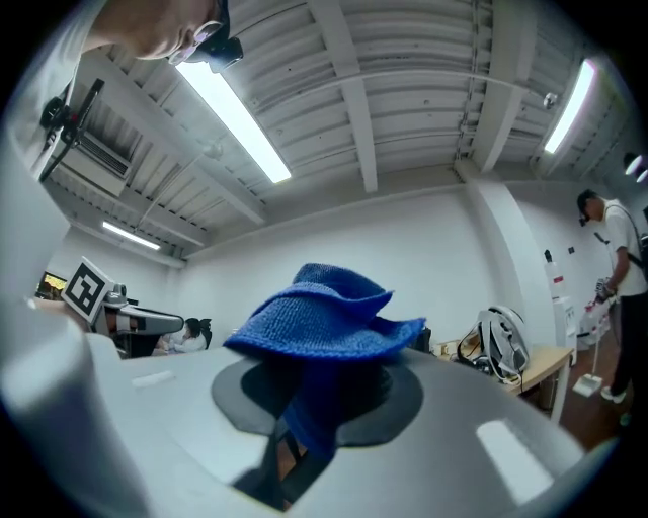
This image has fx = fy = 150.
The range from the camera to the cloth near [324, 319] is 8 cm.
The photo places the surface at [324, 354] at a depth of 7 cm.
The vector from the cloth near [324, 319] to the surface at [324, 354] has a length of 2 cm.
